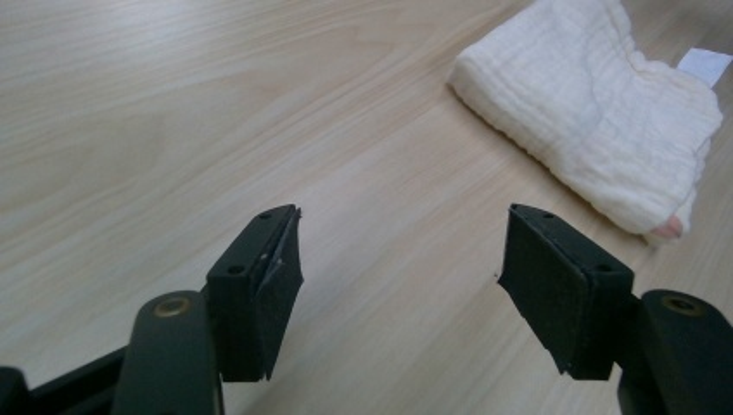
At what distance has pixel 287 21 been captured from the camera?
8.34 inches

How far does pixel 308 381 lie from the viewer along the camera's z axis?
0.131 m

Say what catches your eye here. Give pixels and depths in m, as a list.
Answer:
- cloth (597, 111): 0.207 m

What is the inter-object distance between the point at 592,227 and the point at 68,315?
9.08 inches

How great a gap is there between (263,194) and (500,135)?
0.134 meters

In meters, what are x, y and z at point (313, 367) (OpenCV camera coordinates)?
(-0.019, 0.057, 0.134)

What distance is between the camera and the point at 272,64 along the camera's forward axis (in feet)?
0.636

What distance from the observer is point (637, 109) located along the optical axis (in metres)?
0.236

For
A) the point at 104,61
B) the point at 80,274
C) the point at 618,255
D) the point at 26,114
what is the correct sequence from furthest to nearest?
1. the point at 618,255
2. the point at 104,61
3. the point at 26,114
4. the point at 80,274

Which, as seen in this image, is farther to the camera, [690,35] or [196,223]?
[690,35]

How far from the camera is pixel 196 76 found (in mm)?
179

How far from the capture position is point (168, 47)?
18.2 centimetres

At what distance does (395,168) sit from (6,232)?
15.1cm

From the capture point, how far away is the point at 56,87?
158mm

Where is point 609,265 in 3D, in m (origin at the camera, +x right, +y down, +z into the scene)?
(0.045, 0.011, 0.070)

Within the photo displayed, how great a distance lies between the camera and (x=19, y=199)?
0.442ft

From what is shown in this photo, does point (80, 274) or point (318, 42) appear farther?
point (318, 42)

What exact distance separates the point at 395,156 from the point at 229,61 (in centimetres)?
9.6
